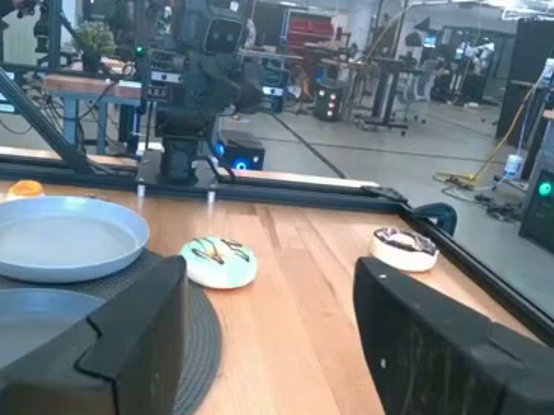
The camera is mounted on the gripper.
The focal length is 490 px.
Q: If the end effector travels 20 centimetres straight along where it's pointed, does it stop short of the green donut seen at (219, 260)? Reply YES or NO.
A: YES
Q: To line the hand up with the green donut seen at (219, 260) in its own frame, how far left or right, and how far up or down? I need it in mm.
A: 12 to the left, 168 down
